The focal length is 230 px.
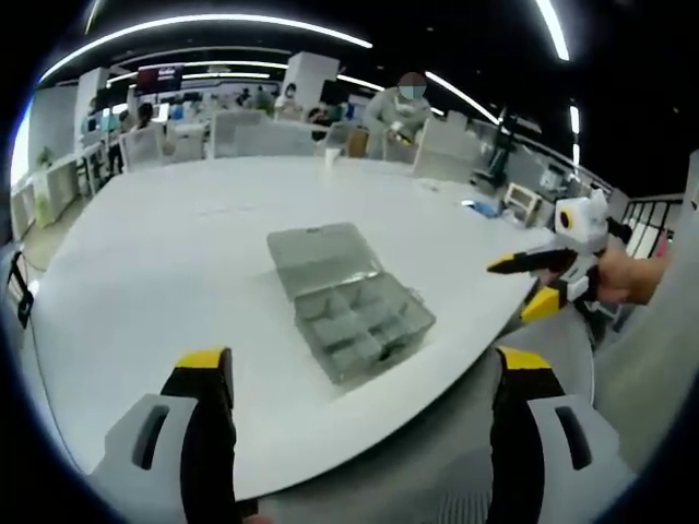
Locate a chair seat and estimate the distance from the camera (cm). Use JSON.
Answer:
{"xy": [437, 436], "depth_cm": 20.3}

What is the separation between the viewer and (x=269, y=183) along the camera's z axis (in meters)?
0.723

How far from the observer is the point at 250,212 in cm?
53.7

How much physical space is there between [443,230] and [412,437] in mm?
607

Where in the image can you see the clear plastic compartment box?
(360, 322)

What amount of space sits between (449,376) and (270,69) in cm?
552.9

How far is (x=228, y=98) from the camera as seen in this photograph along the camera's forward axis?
3.432 meters

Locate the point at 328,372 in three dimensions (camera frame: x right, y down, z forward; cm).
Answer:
(-3.8, 14.5, 25.6)

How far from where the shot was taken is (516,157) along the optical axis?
4067 mm

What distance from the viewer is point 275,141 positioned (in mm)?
1073

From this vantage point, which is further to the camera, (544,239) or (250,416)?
(544,239)

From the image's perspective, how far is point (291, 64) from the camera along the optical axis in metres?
3.295

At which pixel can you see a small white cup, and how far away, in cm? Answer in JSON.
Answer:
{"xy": [331, 157], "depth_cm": 104.3}

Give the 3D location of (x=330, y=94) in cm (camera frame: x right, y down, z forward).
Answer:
(-45.2, -248.7, 297.7)

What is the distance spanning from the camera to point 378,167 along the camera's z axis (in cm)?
128.9

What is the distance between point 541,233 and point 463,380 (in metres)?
1.333

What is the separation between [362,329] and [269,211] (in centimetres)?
40.1

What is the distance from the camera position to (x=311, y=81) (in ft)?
11.623

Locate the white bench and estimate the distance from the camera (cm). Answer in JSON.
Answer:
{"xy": [164, 251], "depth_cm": 34.1}

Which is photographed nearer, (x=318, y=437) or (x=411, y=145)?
(x=318, y=437)

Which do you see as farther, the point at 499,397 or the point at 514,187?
the point at 514,187
